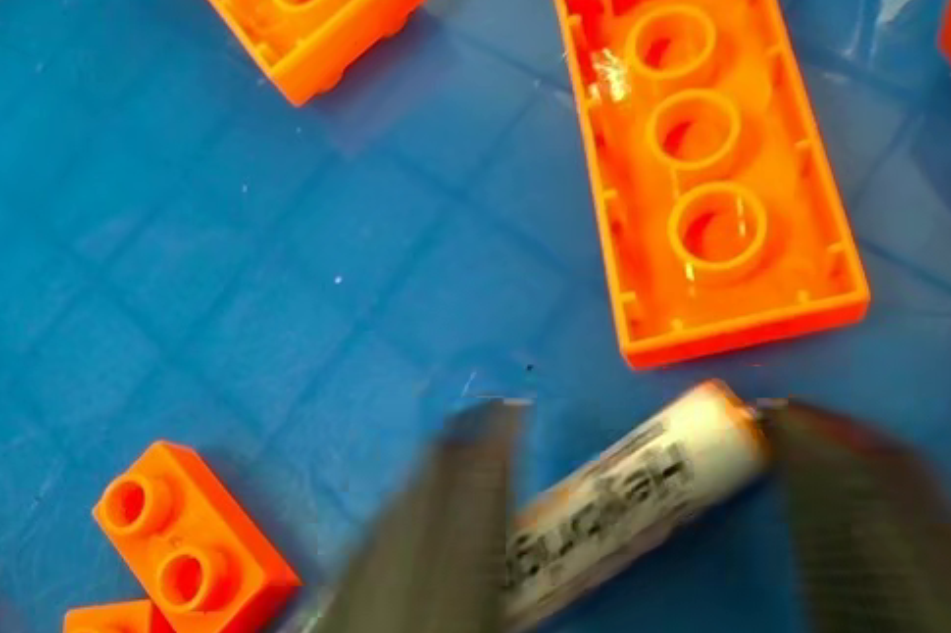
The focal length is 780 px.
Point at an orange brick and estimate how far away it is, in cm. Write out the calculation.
Location: (208, 567)
Endpoints: (128, 472), (257, 630)
Size in pixels = √((257 - 128)² + (630 - 472)²) = 204 px
Physical size ≈ 3.3 cm
Depth = focal length · physical size / size in pixels = 780 · 3.3 / 204 = 12.6 cm
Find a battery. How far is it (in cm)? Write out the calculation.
Location: (697, 453)
Endpoints: (590, 464), (649, 549)
Size in pixels = √((649 - 590)² + (549 - 464)²) = 103 px
Physical size ≈ 1.3 cm
Depth = focal length · physical size / size in pixels = 780 · 1.3 / 103 = 9.8 cm
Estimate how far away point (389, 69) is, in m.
0.146
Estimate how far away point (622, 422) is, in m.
0.115
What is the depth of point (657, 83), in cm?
11.9
